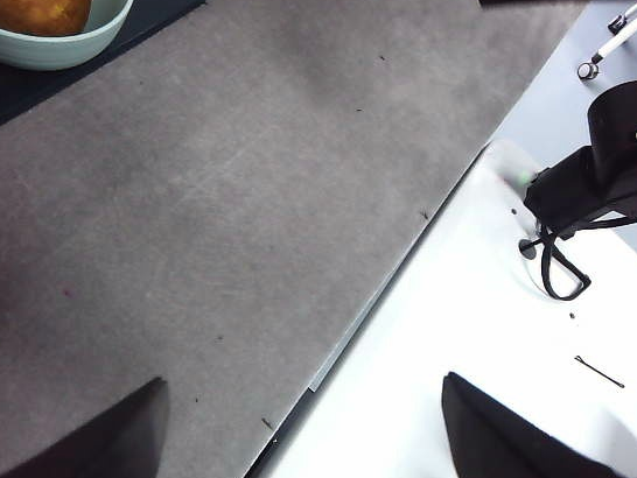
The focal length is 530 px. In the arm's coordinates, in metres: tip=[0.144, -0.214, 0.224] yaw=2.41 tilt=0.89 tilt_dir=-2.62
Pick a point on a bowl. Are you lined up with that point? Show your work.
Bowl: pixel (84, 46)
Where the gripper would land if lowered straight down: (176, 474)
Gap right in the picture ≈ -0.088 m
Gap up in the picture ≈ 0.227 m
Picture right, in the arm's axes = (cos(yaw), sin(yaw)) = (cos(2.41), sin(2.41)) = (-0.744, 0.668)
Picture up, in the arm's axes = (-sin(yaw), cos(yaw)) = (-0.668, -0.744)
Move = gap right × picture right + gap up × picture up = -0.088 × (-0.744, 0.668) + 0.227 × (-0.668, -0.744) = (-0.086, -0.228) m
Target = tip + move = (0.144, -0.214) + (-0.086, -0.228) = (0.058, -0.442) m
Length of the move = √((-0.086)² + (-0.228)²) = 0.244 m
Lined up (within 0.02 m)? 0.244 ≥ 0.02, so no
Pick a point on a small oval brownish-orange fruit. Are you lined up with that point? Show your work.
Small oval brownish-orange fruit: pixel (33, 8)
Where the gripper would land if lowered straight down: (176, 474)
Gap right in the picture ≈ -0.119 m
Gap up in the picture ≈ 0.244 m
Picture right, in the arm's axes = (cos(yaw), sin(yaw)) = (cos(2.41), sin(2.41)) = (-0.744, 0.668)
Picture up, in the arm's axes = (-sin(yaw), cos(yaw)) = (-0.668, -0.744)
Move = gap right × picture right + gap up × picture up = -0.119 × (-0.744, 0.668) + 0.244 × (-0.668, -0.744) = (-0.074, -0.261) m
Target = tip + move = (0.144, -0.214) + (-0.074, -0.261) = (0.070, -0.475) m
Length of the move = √((-0.074)² + (-0.261)²) = 0.271 m
Lined up (within 0.02 m)? 0.271 ≥ 0.02, so no
